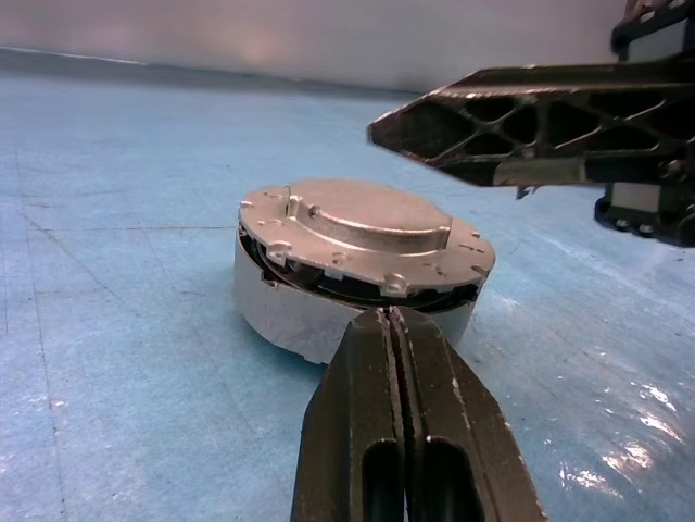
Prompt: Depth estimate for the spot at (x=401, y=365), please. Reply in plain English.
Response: The depth of the spot at (x=401, y=365) is 7.3 cm.

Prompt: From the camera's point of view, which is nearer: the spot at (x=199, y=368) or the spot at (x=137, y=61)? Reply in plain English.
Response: Looking at the spot at (x=199, y=368) and the spot at (x=137, y=61), what sits nearer the lens is the spot at (x=199, y=368).

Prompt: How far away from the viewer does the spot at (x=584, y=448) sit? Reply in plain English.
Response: The camera sees the spot at (x=584, y=448) at a depth of 13.6 cm.

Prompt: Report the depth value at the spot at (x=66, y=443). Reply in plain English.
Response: From the lens, the spot at (x=66, y=443) is about 10.1 cm away.

